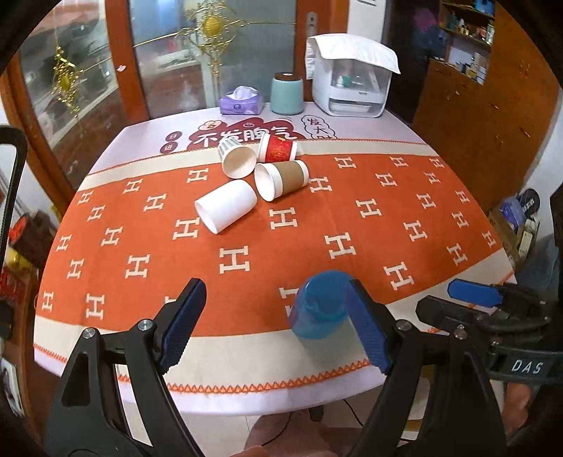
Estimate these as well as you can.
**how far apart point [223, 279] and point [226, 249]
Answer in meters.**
That's roughly 0.052 m.

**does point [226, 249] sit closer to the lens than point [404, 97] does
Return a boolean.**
true

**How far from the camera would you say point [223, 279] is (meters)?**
0.311 m.

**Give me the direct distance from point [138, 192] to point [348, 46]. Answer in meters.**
Estimated: 0.724 m.

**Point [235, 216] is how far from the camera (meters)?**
It's 0.355 m away.

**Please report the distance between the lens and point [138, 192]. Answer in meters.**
About 0.428 m.

